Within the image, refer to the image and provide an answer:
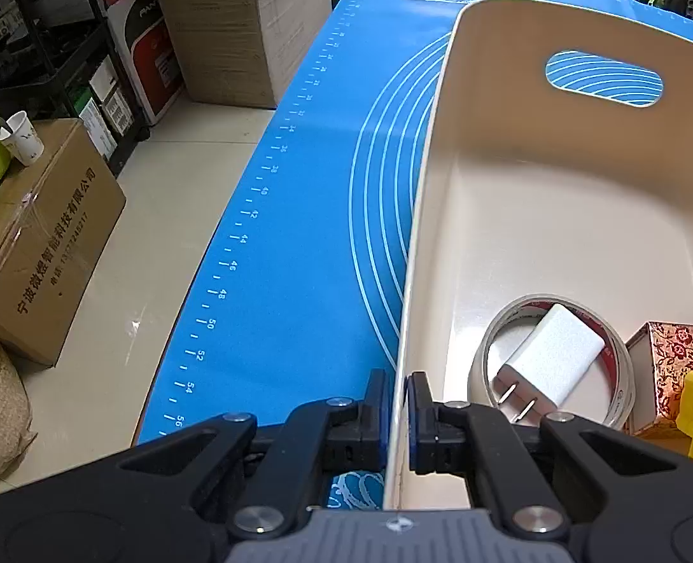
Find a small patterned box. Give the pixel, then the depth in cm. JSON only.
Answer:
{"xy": [674, 368], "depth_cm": 18.9}

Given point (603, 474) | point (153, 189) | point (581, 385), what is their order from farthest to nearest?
point (153, 189) > point (581, 385) > point (603, 474)

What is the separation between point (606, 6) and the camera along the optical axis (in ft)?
1.413

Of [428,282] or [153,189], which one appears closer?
[428,282]

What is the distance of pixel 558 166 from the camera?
301mm

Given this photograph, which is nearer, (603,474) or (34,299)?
(603,474)

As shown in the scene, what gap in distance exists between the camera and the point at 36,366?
756mm

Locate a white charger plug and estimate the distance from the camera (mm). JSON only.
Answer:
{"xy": [553, 355], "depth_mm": 216}

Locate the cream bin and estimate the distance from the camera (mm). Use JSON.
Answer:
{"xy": [623, 209], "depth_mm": 285}

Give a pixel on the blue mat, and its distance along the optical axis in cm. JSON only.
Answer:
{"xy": [298, 235], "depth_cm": 29.4}

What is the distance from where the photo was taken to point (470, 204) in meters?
0.293

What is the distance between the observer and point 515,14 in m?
0.228

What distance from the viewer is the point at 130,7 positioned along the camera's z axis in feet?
2.608

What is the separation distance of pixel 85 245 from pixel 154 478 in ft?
2.893

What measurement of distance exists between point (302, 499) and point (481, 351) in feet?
0.604

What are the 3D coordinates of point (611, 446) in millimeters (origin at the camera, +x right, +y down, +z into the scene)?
(47, 30, 72)

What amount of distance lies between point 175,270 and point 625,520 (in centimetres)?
86.4

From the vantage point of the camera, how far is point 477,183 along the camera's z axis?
30.1 centimetres

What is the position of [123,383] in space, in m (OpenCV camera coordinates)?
(-0.381, 0.173, 0.733)

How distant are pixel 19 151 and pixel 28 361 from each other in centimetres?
38.6

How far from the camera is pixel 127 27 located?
2.695 ft
